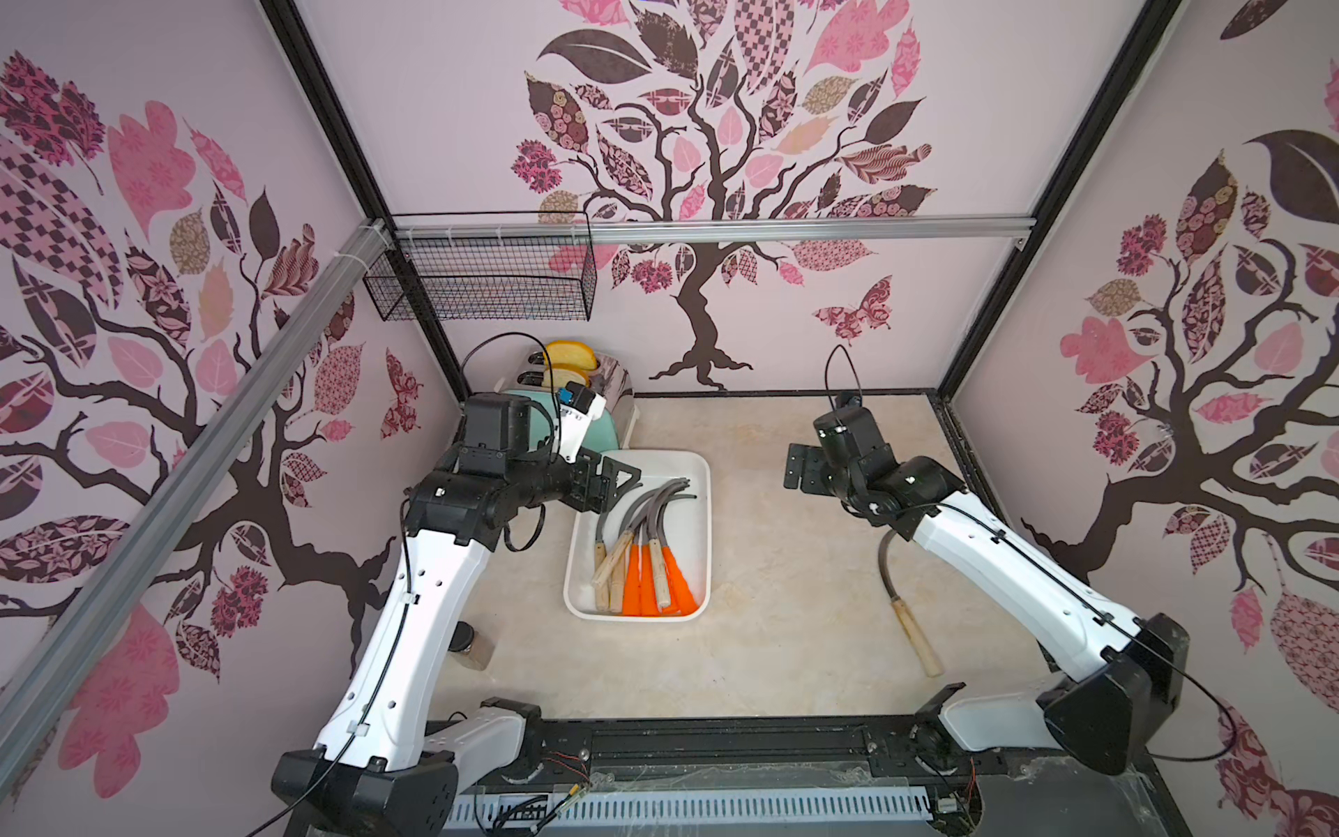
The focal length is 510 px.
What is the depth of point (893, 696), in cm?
81.7
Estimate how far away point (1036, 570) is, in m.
0.458
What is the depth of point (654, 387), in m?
1.269
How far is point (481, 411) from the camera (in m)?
0.504
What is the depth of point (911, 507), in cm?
51.7
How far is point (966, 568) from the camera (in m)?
0.499
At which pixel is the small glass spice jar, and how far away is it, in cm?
(473, 649), 78.7 cm
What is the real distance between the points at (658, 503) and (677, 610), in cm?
21.9
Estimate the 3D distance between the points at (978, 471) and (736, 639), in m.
0.702
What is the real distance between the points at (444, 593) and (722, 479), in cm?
72.6
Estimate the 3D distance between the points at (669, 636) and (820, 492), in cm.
37.9
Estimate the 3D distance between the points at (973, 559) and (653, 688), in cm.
55.2
